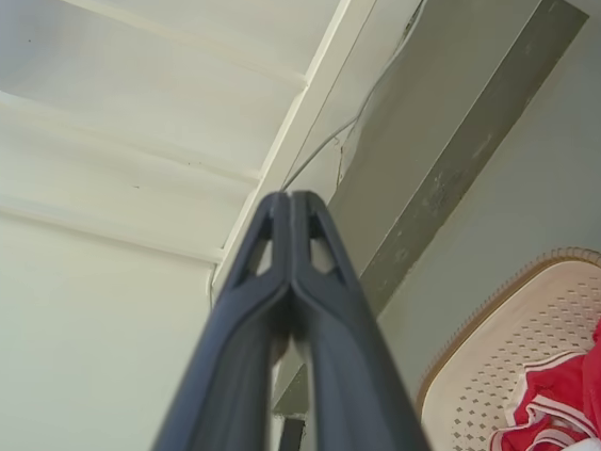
farther object (point (x=200, y=18) | point (x=453, y=237)) ... Point (x=200, y=18)
Euclidean distance point (x=236, y=190) to point (x=465, y=21) ... 0.537 metres
line length point (x=588, y=44) to point (x=453, y=237) ... 0.313 metres
point (x=236, y=190) depth estimate ... 1.064 metres
3D dist point (x=200, y=18) to point (x=213, y=70) ... 0.107 metres
